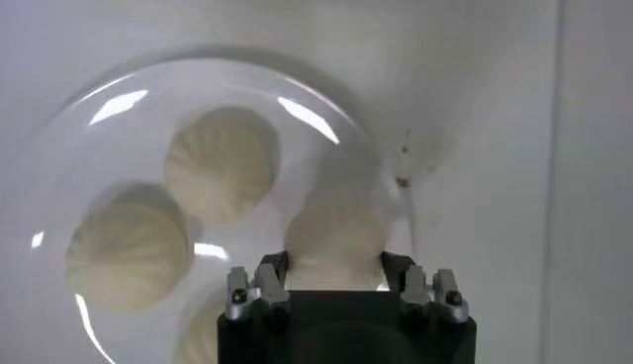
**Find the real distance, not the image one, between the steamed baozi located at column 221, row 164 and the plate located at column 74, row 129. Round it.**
12cm

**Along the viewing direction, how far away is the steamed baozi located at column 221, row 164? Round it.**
28cm

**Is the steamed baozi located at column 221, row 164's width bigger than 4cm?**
Yes

